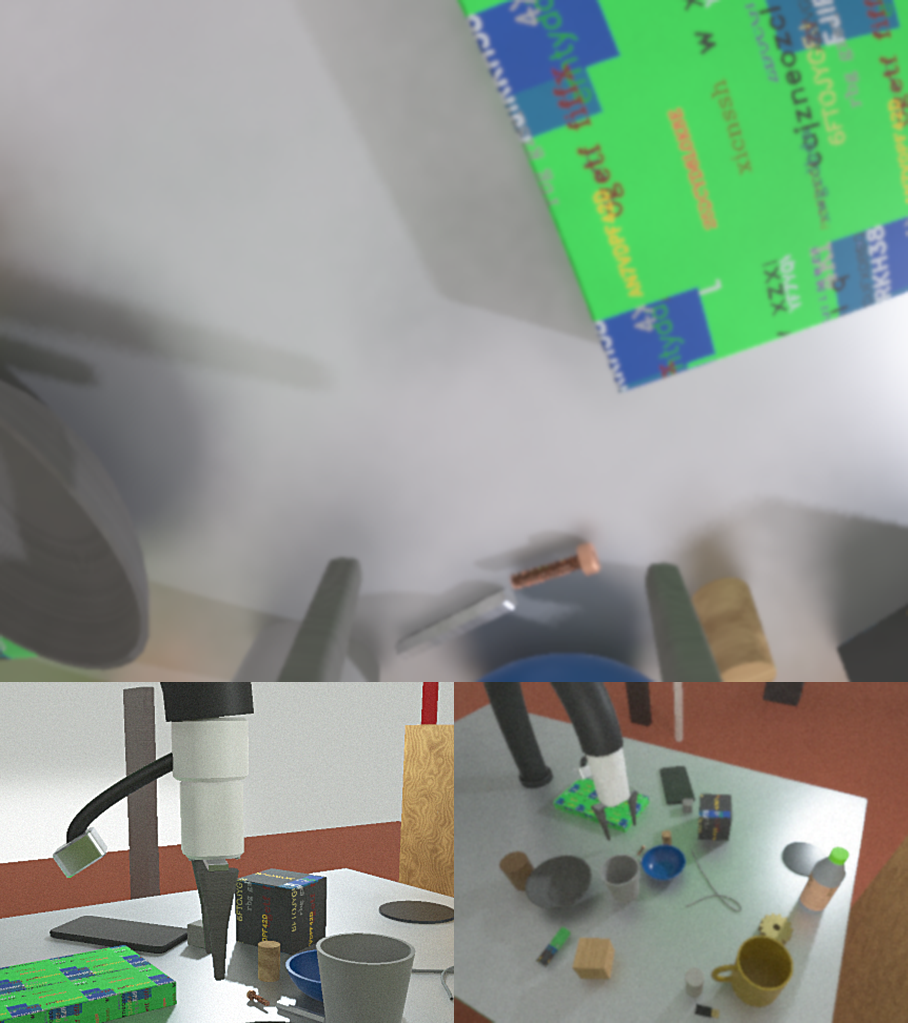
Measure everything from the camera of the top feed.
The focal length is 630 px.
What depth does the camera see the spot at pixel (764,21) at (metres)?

~0.092 m

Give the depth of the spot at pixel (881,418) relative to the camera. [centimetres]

~15.0 cm

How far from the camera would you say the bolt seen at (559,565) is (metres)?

~0.175 m

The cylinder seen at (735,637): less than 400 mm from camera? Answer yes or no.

Yes

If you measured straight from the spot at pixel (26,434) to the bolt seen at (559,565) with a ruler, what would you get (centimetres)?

~15.4 cm

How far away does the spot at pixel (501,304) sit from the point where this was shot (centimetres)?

~14.6 cm

